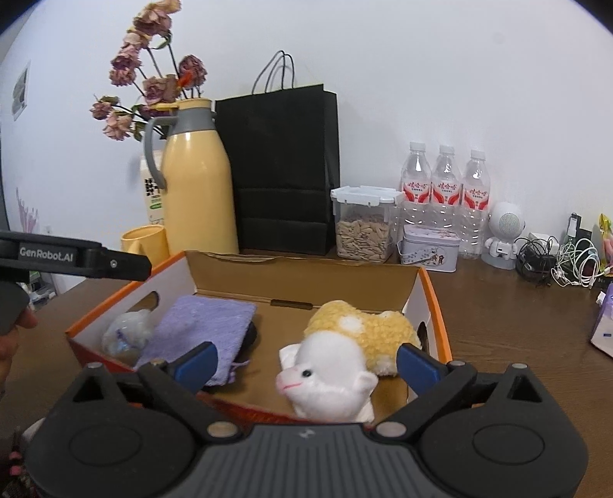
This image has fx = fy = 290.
The z-distance from the camera to the spot at pixel (x=252, y=211) is 58.5cm.
Between the spot at pixel (x=128, y=314) and the spot at pixel (x=165, y=267), the one closer to the camera is the spot at pixel (x=128, y=314).
Between the spot at pixel (x=377, y=394) and the spot at pixel (x=498, y=232), the more distant from the lens is the spot at pixel (x=498, y=232).
The spot at pixel (x=376, y=332) and the spot at pixel (x=165, y=267) sit about 28.3cm from each other.
Relative to the camera, the spot at pixel (x=506, y=82) sits at a depth of 42.3cm.
In camera coordinates, the spot at pixel (x=376, y=332) has a depth of 22.0cm.
